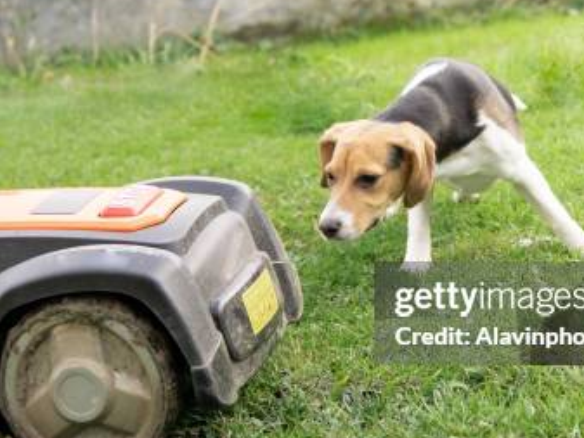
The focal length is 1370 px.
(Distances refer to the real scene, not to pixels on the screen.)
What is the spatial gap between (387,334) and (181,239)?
0.93m

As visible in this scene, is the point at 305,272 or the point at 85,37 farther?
the point at 85,37

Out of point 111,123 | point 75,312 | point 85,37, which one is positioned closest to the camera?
point 75,312

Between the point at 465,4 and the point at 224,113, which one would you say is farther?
the point at 465,4

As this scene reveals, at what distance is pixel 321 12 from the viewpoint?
10.3 metres

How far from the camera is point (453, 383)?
369 cm

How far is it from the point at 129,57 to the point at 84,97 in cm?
115

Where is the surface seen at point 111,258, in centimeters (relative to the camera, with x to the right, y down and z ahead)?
(-44, 10, 335)

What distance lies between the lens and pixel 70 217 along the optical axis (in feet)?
11.6

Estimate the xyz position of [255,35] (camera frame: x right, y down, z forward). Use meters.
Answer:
(-0.27, -1.35, 10.08)

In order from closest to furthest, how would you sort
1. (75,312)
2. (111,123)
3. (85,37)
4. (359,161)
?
(75,312)
(359,161)
(111,123)
(85,37)

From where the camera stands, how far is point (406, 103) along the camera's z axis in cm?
465

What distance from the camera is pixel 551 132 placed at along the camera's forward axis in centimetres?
635

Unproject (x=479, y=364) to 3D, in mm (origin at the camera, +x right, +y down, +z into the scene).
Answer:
(517, 402, 3802)

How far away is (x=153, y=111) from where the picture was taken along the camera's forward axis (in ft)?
26.1

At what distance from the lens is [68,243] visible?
3461 mm

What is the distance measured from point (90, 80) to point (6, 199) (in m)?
5.29

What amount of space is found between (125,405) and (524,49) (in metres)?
5.22

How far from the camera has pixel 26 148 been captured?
7228mm

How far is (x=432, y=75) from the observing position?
483 cm

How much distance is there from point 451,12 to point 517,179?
19.3ft

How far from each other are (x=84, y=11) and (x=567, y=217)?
579 centimetres

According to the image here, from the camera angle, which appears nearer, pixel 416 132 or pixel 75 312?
pixel 75 312
